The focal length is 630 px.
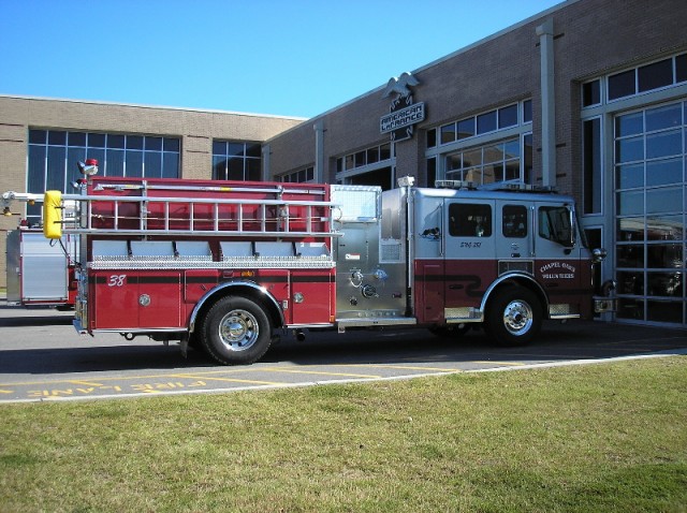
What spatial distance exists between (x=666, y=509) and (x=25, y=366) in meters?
8.62

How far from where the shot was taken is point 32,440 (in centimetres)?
505

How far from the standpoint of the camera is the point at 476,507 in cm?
381

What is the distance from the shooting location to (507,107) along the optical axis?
1794 cm

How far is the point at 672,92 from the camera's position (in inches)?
526

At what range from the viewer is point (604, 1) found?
1460 centimetres

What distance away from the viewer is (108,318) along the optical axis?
8.59 metres

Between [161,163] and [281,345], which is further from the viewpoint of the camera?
[161,163]

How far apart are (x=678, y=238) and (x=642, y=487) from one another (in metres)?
10.9

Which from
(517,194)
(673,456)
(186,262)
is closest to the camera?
(673,456)

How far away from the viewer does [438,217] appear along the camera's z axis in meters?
10.4

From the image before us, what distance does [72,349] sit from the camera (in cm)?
1134

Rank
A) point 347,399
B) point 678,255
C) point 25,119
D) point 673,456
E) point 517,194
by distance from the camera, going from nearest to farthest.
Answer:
1. point 673,456
2. point 347,399
3. point 517,194
4. point 678,255
5. point 25,119

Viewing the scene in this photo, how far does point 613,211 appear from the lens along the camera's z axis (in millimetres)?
14930

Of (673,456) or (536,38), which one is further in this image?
(536,38)

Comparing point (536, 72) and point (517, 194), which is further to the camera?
point (536, 72)

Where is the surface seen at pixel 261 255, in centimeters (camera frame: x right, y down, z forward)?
(-121, -1, 927)

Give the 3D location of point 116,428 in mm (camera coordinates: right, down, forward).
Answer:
(-1953, 1482, 5422)

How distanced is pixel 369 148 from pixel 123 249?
1724cm

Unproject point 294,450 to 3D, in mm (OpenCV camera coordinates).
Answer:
(-378, 1501, 4883)

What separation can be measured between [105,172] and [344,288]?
27756mm

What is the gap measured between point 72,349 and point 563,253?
353 inches

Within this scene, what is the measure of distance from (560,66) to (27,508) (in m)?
15.4
